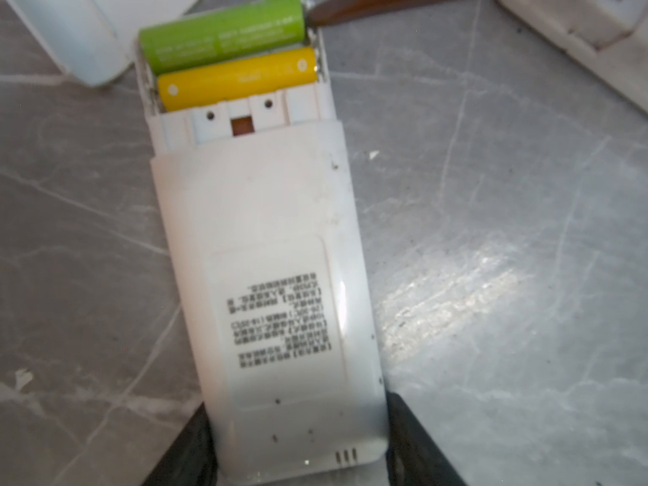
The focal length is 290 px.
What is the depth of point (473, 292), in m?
0.09
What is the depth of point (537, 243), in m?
0.09
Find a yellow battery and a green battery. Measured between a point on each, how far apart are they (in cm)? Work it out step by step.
Yellow battery: at (231, 80), depth: about 7.6 cm
Green battery: at (214, 36), depth: about 7.6 cm
Difference across the image: about 1.2 cm
Depth difference = 7.6 - 7.6 = 0.0 cm
Total distance = sqrt(difference across the image^2 + depth difference^2) = sqrt(1.2^2 + 0.0^2) = 1.2 cm
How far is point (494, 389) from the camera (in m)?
0.10
